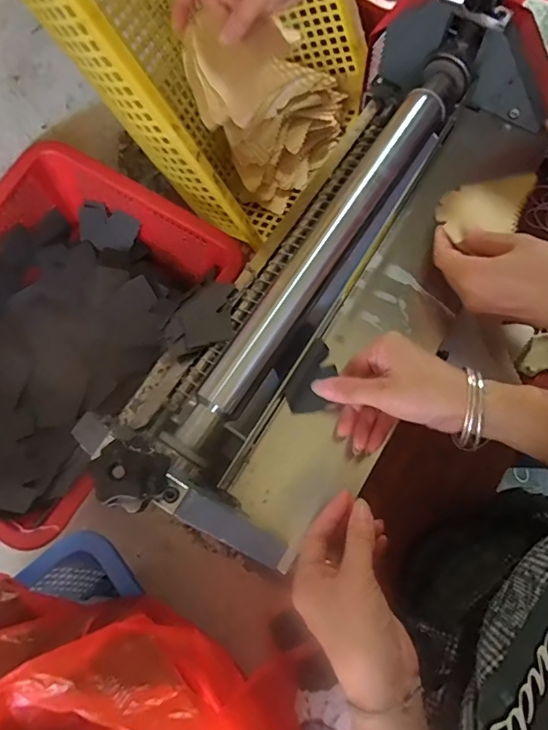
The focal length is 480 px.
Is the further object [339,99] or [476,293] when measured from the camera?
[339,99]

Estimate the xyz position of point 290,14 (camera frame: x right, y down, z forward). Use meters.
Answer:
(0.025, -0.502, 0.674)

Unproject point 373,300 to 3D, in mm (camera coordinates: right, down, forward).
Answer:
(97, -63, 460)

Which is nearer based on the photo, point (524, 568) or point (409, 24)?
point (524, 568)

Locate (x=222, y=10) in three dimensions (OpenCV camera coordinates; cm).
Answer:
(-5.4, -37.7, 50.4)

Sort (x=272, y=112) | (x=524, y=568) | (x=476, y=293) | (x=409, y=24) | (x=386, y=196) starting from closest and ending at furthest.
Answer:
(x=524, y=568) → (x=476, y=293) → (x=386, y=196) → (x=409, y=24) → (x=272, y=112)

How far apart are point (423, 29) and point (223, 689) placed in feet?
2.099

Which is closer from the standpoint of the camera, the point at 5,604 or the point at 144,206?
the point at 5,604

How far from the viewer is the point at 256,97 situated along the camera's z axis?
64.7 cm

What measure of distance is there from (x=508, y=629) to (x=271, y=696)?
21.1 cm

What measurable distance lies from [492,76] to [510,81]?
0.064 ft

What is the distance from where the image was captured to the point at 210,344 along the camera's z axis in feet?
1.605

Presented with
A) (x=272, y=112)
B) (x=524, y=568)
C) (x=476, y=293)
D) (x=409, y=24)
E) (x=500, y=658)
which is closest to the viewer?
(x=500, y=658)

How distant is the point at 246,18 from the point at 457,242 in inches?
12.68

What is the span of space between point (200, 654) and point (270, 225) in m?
0.523

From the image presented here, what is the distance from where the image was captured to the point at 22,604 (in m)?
0.428

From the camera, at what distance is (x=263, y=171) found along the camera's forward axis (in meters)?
0.680

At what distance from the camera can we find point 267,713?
14.89 inches

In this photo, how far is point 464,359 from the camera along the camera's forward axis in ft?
1.704

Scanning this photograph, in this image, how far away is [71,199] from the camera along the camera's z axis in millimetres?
644

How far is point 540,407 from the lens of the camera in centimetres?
33.8

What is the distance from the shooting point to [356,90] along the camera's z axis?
2.406ft

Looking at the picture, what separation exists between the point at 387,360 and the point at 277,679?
28.5 cm
